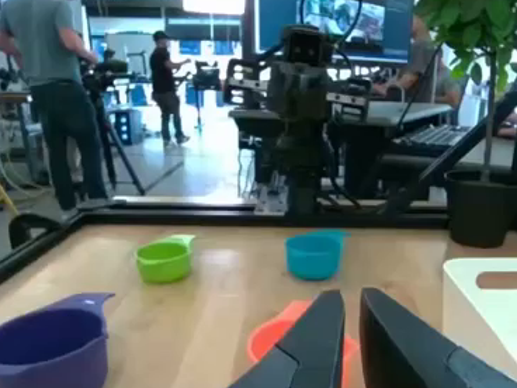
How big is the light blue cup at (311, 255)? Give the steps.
Actual size ~ 6.8 cm
Edges: (287, 255), (342, 255)
Size in pixels = 342 - 287 = 55 px
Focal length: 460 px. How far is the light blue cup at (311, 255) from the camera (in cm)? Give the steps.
Depth = focal length * actual size / size in pixels = 460 * 6.8 / 55 = 56.9 cm
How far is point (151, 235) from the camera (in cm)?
70.5
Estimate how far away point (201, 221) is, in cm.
75.3
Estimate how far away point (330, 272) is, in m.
0.566
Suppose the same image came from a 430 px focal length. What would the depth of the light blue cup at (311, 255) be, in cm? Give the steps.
Depth = focal length * actual size / size in pixels = 430 * 6.8 / 55 = 53.2 cm
